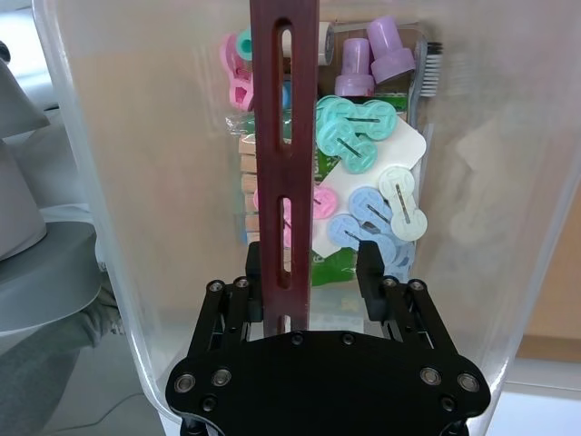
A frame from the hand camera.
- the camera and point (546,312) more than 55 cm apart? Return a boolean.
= false
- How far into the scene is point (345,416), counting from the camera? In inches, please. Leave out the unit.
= 3.9
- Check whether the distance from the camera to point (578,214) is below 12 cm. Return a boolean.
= false
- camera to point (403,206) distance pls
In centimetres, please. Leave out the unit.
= 24.3
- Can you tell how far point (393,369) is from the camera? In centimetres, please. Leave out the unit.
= 11.1
